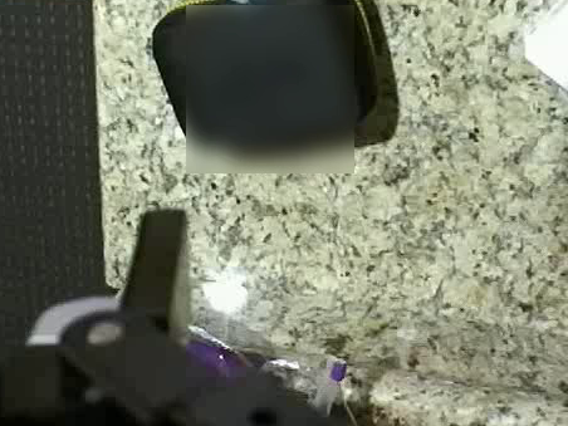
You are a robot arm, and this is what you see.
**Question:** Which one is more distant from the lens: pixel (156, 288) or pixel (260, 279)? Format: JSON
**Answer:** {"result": "pixel (260, 279)"}

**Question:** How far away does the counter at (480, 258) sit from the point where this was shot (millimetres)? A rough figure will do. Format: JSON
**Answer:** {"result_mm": 675}

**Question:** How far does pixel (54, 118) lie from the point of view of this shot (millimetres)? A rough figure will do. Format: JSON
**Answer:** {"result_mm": 1690}

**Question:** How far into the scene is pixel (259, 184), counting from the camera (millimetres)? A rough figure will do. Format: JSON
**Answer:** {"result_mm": 690}

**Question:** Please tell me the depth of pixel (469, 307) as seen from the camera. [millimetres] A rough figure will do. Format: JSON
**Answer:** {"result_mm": 697}

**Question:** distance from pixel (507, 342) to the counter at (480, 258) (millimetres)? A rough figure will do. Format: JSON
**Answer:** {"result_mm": 64}

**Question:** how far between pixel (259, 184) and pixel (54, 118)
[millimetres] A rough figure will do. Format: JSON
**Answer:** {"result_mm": 1091}

